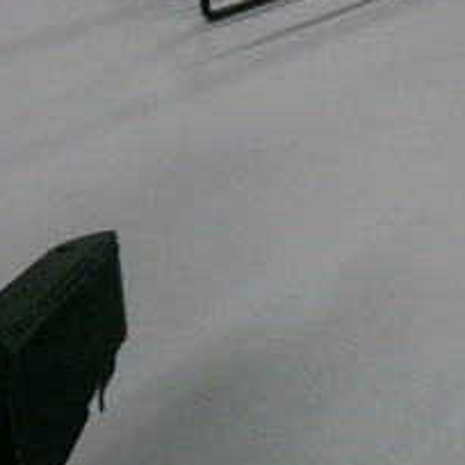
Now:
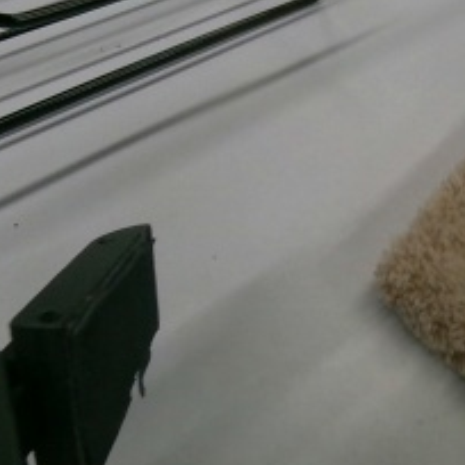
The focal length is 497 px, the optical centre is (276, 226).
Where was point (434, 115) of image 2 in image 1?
out of view
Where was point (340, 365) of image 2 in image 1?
out of view
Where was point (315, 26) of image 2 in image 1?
out of view
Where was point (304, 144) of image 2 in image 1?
out of view
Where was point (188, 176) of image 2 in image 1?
[424, 12]
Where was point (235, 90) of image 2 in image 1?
out of view
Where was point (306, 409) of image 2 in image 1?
out of view
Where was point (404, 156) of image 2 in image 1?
out of view
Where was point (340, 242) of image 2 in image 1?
out of view
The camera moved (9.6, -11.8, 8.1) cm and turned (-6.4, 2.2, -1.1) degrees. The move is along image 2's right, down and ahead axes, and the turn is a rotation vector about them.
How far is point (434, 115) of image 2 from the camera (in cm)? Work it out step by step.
Same point in image 1: out of view, so can't triangulate
Depth ≈ 18.3 cm
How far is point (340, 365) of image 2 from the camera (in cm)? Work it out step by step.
Same point in image 1: out of view, so can't triangulate
Depth ≈ 13.3 cm
